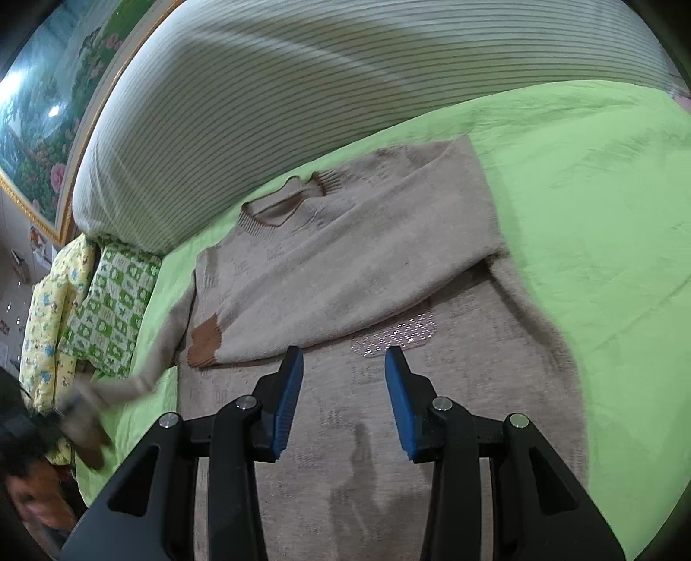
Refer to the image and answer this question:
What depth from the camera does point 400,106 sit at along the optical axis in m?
0.313

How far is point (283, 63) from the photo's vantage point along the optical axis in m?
0.252

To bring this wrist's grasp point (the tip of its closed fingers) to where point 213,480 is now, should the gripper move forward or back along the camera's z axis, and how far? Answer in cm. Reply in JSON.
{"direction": "back", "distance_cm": 8.2}

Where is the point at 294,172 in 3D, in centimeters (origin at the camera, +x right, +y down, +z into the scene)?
(-7.5, -17.7, 38.6)

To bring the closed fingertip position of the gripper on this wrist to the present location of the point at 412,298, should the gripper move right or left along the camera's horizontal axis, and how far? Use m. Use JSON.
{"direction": "right", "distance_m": 0.053}

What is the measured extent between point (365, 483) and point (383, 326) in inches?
4.96

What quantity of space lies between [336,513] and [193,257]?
49.8 cm

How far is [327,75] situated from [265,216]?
0.731 ft

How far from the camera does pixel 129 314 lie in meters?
0.487

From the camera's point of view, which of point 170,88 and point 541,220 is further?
point 170,88

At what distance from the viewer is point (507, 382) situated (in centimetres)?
14.1

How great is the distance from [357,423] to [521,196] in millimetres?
246

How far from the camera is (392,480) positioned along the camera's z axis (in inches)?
5.70

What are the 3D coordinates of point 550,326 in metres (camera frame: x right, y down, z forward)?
(0.138, 0.027, 0.136)

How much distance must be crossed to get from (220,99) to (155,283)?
45.7 centimetres

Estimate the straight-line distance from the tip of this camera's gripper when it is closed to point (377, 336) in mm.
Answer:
87

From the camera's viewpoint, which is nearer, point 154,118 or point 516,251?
point 516,251

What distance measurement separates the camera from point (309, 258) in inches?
10.65

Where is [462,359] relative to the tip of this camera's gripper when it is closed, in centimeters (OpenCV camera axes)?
(8.2, 1.5, 3.8)

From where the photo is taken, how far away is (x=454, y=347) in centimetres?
17.5

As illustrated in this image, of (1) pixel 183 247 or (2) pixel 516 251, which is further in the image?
(1) pixel 183 247

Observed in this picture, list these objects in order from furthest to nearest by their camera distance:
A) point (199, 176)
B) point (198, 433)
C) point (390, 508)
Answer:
point (199, 176), point (390, 508), point (198, 433)

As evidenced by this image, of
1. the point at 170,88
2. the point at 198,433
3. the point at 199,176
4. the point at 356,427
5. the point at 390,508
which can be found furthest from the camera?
the point at 199,176

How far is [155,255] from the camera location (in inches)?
21.08

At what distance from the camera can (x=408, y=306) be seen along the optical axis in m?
0.205

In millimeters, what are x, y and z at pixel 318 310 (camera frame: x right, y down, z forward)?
(-22, 23, 242)

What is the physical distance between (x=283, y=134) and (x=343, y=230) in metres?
0.211
